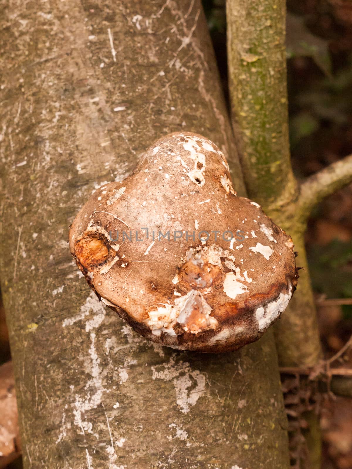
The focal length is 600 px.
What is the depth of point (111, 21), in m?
0.483
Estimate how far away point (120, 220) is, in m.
0.392
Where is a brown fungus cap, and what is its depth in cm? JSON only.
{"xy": [184, 250], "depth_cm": 38.9}
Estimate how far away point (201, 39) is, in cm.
52.6
